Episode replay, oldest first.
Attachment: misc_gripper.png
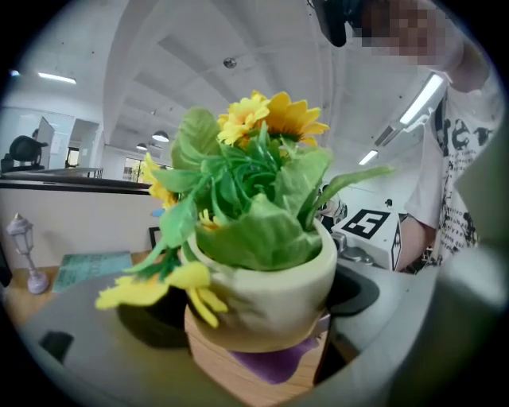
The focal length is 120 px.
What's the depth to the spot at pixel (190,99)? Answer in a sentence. The camera is 2.62 meters from the spot at pixel (190,99).
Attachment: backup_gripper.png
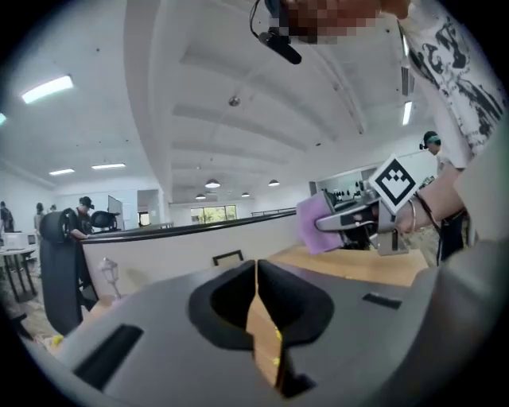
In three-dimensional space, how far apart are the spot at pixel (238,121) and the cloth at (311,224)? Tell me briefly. Somewhere around 3.70 meters.
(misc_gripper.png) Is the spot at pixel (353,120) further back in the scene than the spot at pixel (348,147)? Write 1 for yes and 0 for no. 0
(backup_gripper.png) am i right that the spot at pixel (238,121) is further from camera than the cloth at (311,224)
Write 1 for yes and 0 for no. 1
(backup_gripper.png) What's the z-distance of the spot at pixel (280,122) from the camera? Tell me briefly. 3.18 meters from the camera.
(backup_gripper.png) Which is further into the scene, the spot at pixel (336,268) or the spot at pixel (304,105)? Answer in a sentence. The spot at pixel (304,105) is the farther one.
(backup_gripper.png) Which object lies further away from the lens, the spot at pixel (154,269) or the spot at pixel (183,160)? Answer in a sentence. It would be the spot at pixel (183,160).
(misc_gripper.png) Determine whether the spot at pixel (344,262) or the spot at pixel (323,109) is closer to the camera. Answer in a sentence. That would be the spot at pixel (344,262).
